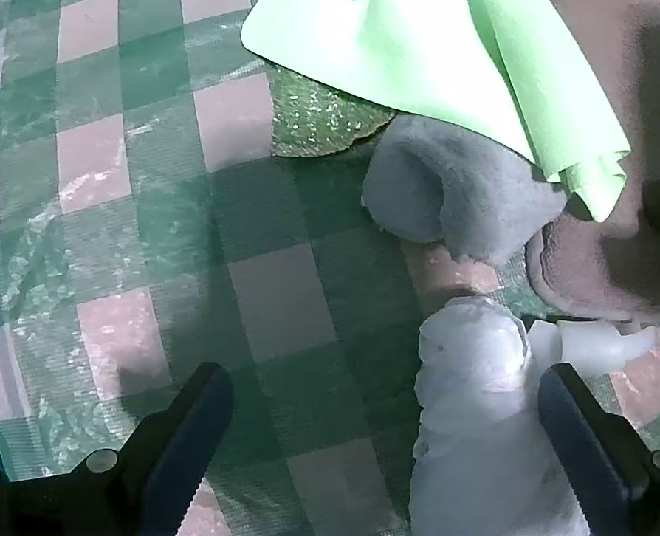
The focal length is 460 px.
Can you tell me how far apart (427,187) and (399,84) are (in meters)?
0.035

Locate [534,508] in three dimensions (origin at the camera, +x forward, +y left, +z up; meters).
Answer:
(0.096, -0.051, -0.063)

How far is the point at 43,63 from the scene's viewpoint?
0.518ft

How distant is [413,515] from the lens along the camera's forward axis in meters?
0.112

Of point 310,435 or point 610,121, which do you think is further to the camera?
point 310,435

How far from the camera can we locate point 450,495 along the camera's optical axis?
10.6 centimetres

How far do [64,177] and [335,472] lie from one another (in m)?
0.149

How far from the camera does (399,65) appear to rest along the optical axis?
0.132m

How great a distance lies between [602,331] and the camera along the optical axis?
0.134 m

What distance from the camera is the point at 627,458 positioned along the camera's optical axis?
0.067 meters

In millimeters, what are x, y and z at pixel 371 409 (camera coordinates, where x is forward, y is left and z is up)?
(149, -13, -48)

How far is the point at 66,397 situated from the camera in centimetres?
14.3

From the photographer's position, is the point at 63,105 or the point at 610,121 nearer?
the point at 610,121

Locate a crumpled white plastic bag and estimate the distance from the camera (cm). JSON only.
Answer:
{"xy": [481, 455], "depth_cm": 10.7}

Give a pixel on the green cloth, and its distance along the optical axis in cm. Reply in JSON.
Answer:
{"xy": [446, 41], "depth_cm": 12.7}

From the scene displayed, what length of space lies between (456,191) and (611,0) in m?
0.099

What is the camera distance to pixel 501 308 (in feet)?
0.406

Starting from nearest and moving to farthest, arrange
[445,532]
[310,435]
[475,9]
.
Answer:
[445,532]
[475,9]
[310,435]

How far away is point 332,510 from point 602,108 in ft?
0.506

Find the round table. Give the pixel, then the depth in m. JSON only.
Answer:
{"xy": [105, 205], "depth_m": 0.155}
